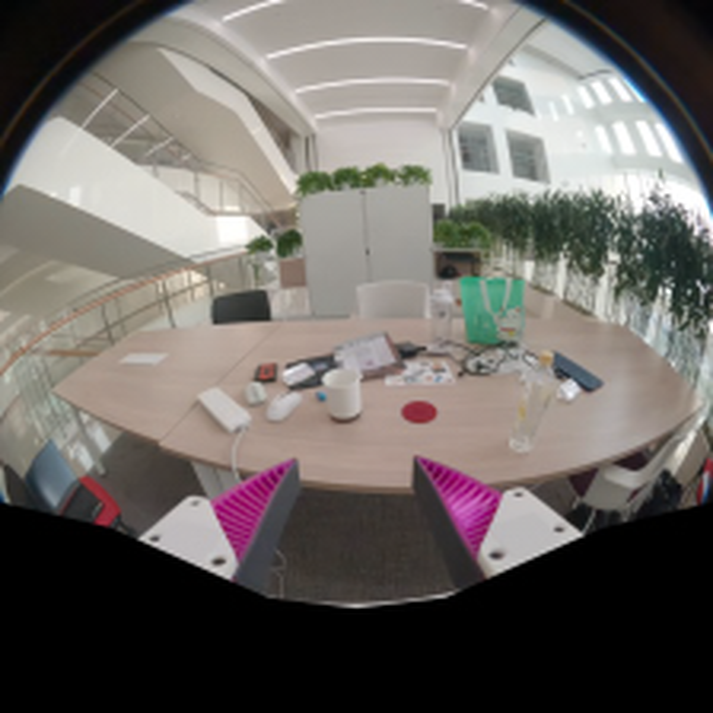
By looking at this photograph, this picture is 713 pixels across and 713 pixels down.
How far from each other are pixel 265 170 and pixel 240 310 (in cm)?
560.9

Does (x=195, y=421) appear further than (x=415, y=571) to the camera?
No

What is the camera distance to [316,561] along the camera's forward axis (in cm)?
92.0

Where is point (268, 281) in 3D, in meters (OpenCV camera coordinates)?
(-1.291, -1.082, 3.877)

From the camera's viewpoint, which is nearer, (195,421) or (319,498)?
(195,421)

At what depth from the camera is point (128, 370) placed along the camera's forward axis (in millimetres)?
1060

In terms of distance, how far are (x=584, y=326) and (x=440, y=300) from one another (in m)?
0.964

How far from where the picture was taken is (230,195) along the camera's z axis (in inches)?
194.46

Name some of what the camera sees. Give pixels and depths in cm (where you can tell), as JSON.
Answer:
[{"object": "long oval wooden table", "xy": [192, 431], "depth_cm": 65.0}, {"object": "green bag", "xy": [488, 307], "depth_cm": 94.6}, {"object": "laptop", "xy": [370, 358], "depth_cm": 93.7}, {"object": "clear glass", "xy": [529, 412]}, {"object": "white cup-like vessel", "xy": [342, 396], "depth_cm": 62.3}]

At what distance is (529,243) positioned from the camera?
11.661 ft

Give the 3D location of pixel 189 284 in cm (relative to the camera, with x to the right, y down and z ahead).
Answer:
(-295.3, -124.0, 417.1)

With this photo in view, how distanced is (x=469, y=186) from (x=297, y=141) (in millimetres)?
5305

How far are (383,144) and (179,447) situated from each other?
8597 millimetres

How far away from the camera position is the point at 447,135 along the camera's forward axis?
5805 mm

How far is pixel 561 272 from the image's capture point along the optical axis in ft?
9.687

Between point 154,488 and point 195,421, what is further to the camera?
point 154,488

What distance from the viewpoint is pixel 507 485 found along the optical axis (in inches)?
17.38

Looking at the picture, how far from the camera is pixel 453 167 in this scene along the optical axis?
608.9cm
